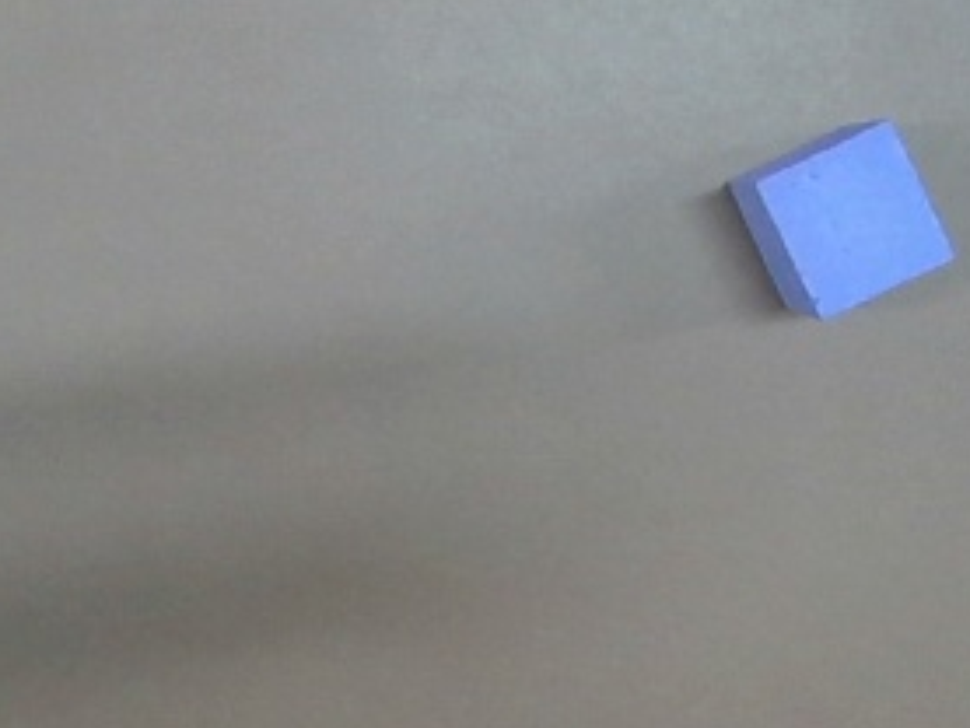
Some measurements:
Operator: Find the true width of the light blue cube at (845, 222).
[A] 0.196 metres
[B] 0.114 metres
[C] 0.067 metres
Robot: [C]
